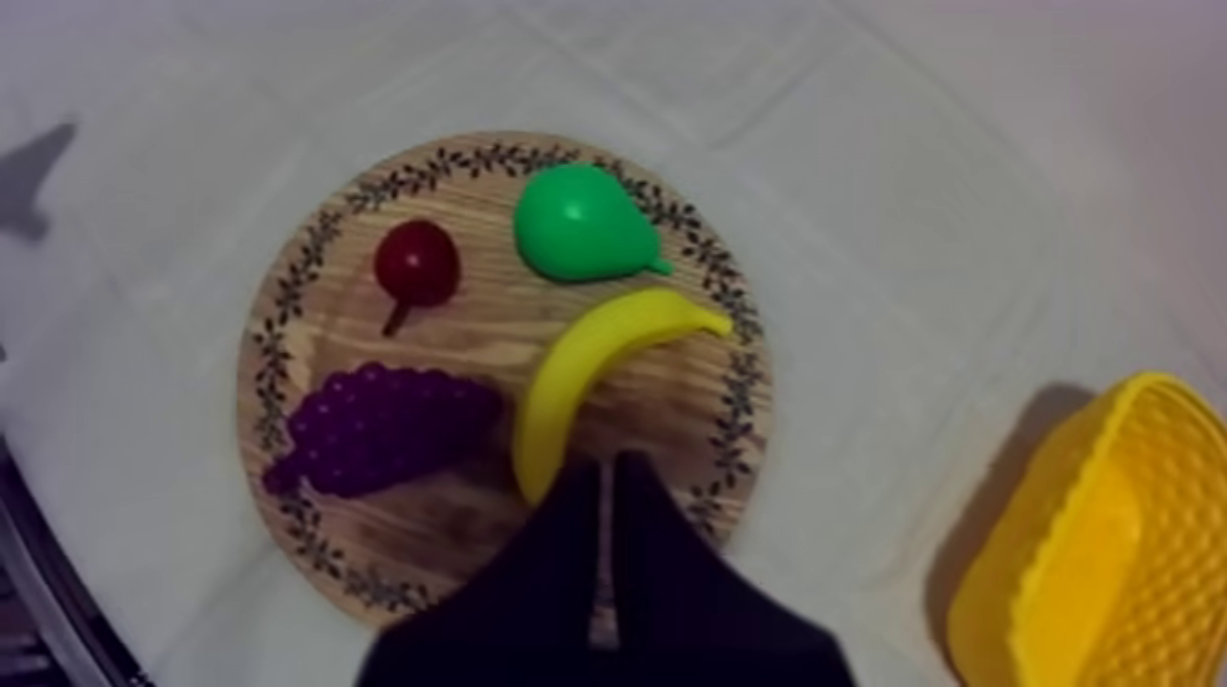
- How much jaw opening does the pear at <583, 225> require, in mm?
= 72
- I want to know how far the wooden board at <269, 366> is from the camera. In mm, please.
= 368
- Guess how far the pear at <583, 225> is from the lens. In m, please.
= 0.362
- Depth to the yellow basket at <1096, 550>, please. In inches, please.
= 15.8
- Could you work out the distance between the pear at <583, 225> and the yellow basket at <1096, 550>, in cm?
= 40.4
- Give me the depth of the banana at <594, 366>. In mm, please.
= 361
